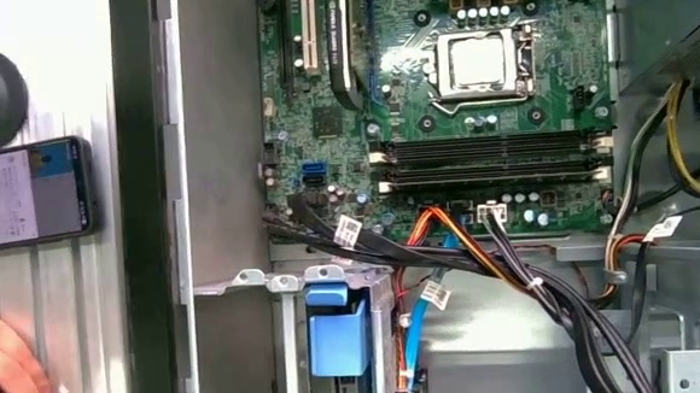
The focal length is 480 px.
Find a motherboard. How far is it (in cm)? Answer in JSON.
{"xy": [427, 81], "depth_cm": 33.4}
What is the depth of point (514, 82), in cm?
32.3
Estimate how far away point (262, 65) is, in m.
0.348
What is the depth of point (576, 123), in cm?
32.3
